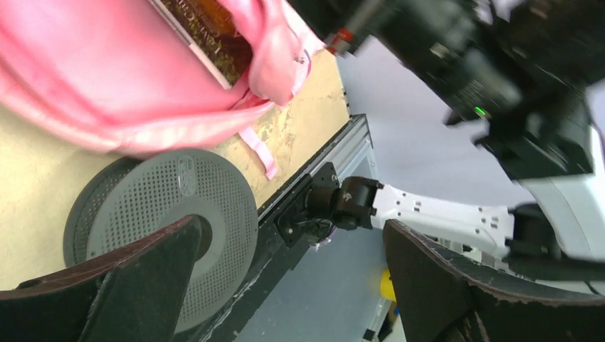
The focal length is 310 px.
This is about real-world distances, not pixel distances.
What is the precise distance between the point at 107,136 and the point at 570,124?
0.369 meters

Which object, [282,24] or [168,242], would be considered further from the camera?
[282,24]

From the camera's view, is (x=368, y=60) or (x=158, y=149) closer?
(x=158, y=149)

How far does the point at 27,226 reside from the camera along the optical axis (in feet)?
0.907

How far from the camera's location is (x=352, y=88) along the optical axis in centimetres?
75.5

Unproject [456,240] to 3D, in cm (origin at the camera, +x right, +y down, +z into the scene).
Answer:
(21.8, 9.9, 44.5)

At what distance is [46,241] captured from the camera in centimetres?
28.7

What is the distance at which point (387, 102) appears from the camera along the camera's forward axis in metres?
0.733

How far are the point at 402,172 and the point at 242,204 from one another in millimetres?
546

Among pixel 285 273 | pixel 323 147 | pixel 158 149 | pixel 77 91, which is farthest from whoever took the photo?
pixel 323 147

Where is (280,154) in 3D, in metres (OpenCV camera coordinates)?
(-0.047, -0.030, 0.545)

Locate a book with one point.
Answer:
(207, 32)

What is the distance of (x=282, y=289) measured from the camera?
55.8cm

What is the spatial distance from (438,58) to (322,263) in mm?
527

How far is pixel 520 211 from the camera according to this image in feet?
1.385

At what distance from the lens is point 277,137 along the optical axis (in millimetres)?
538

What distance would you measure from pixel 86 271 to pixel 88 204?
277mm

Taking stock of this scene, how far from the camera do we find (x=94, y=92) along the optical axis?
0.285 m
